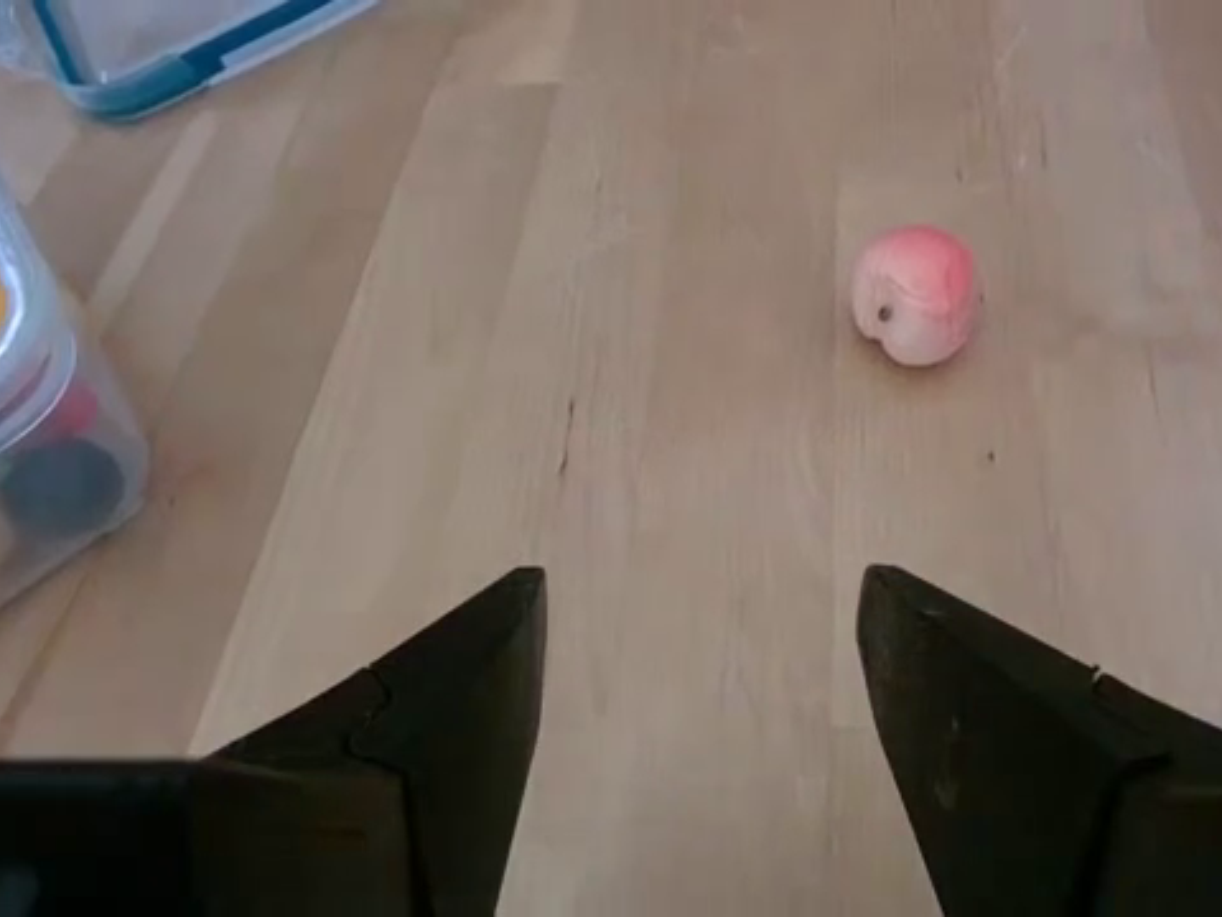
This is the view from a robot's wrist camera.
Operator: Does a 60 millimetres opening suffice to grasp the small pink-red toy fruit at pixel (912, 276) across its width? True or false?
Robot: true
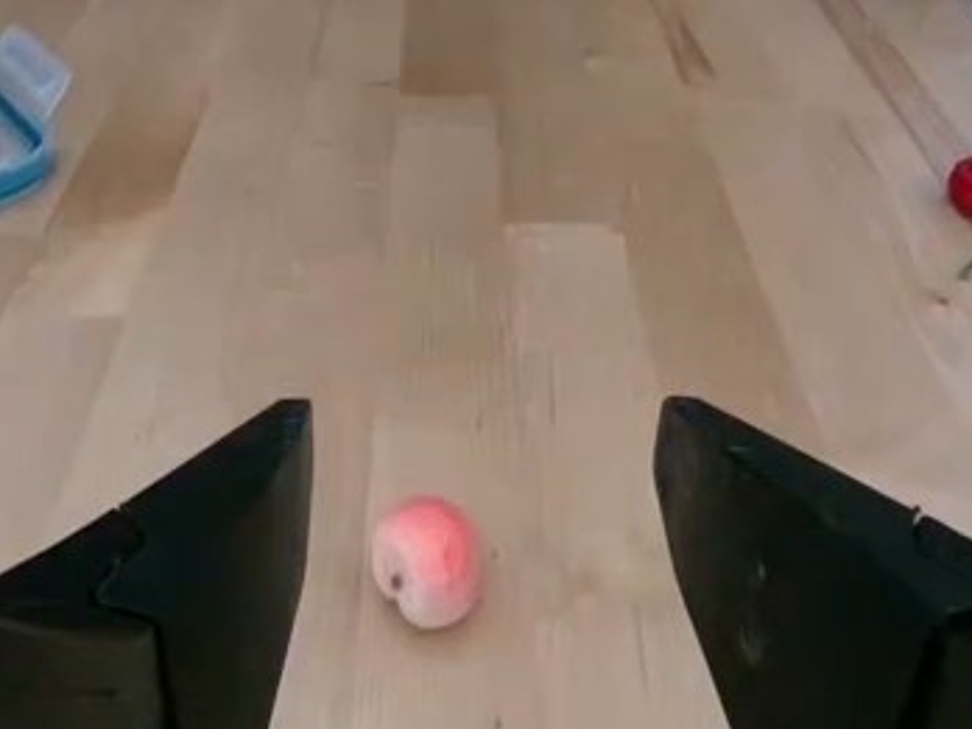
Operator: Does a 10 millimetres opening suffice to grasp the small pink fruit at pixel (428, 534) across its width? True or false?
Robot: false
